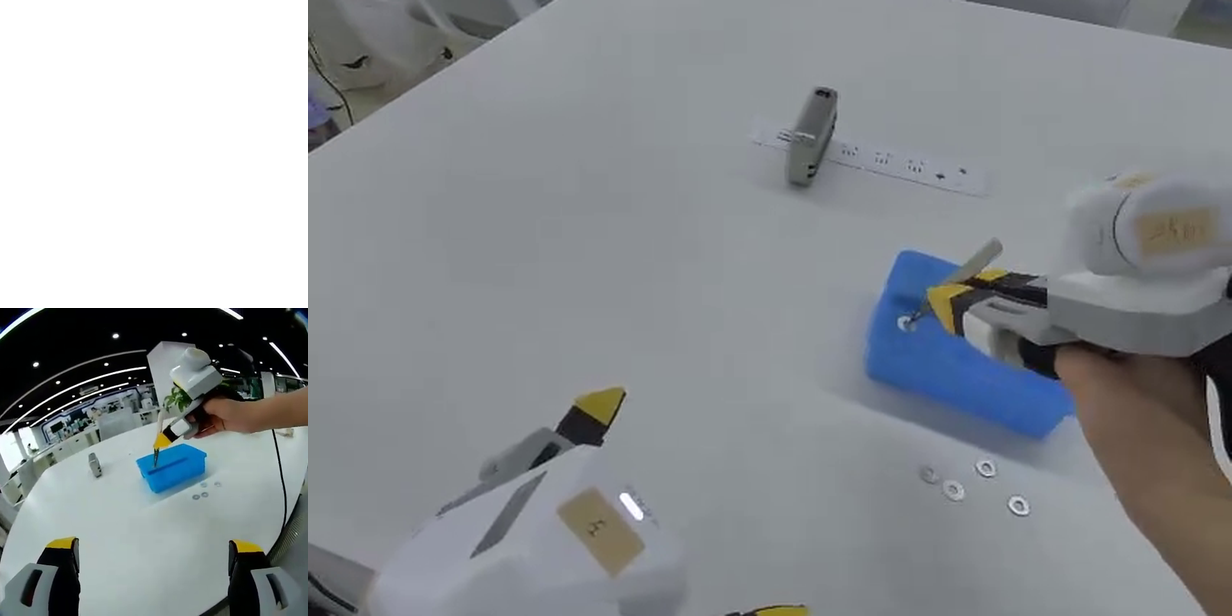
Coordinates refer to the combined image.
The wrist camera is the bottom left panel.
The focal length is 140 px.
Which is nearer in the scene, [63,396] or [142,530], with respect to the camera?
[142,530]

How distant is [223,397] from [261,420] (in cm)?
6.9

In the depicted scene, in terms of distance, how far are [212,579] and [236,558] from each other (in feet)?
0.394

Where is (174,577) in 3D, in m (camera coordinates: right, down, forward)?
(0.030, 0.166, 0.142)

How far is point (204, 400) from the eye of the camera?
0.608 ft

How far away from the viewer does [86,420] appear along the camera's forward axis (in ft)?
14.782

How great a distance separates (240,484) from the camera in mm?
277

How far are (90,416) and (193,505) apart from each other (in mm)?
5202

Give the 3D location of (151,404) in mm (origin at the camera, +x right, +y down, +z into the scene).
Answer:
(-61, -1562, 3442)

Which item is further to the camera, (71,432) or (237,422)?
(71,432)

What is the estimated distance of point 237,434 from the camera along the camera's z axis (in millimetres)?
556

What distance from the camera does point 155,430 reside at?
35.28 inches

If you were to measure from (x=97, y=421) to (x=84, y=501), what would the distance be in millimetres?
1380

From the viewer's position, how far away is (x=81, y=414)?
14.263 ft

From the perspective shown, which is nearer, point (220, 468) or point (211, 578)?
point (211, 578)

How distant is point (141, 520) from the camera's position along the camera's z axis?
0.858 feet

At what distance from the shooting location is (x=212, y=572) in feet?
0.433
